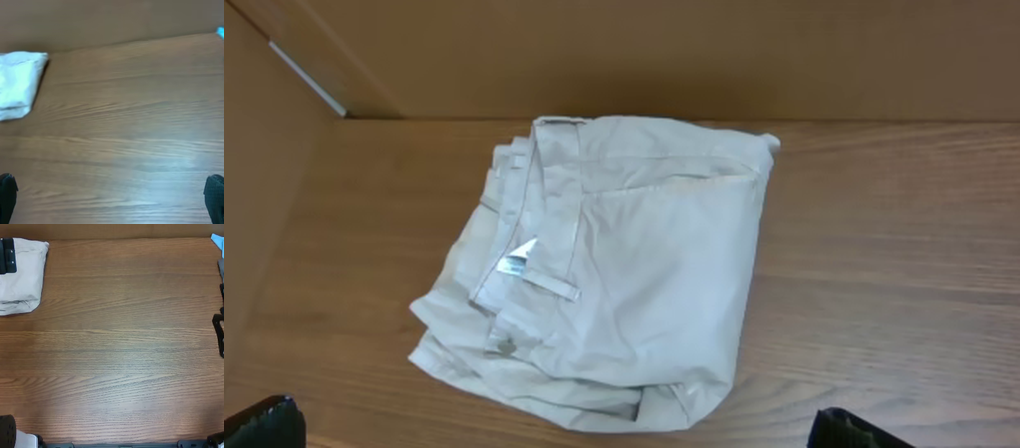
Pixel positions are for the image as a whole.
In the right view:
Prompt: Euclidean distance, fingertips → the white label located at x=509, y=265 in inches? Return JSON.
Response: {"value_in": 15.3}

